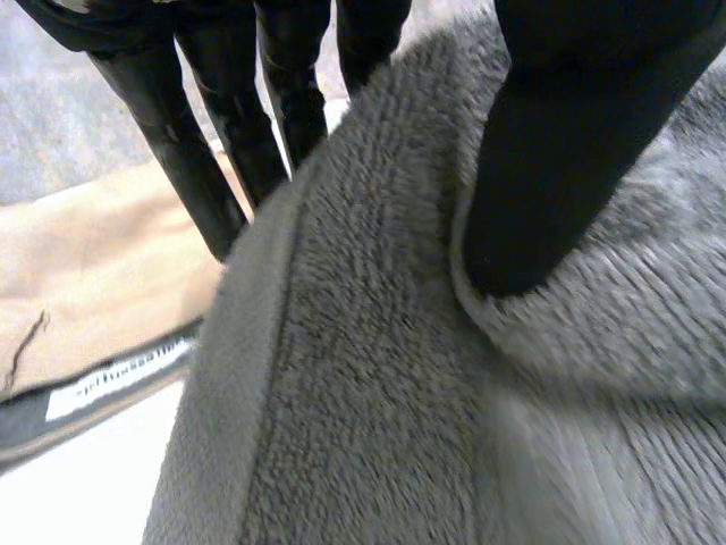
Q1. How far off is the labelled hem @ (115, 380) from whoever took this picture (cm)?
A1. 17 cm.

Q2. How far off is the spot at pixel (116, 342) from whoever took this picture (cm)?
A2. 18 cm.

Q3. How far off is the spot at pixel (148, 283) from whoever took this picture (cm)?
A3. 21 cm.

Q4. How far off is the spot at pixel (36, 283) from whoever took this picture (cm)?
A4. 22 cm.

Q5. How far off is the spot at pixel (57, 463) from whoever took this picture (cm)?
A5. 14 cm.

